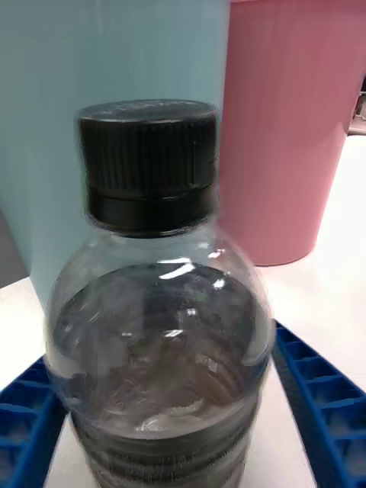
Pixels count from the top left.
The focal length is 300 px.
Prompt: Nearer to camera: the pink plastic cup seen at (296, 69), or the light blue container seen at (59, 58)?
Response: the light blue container

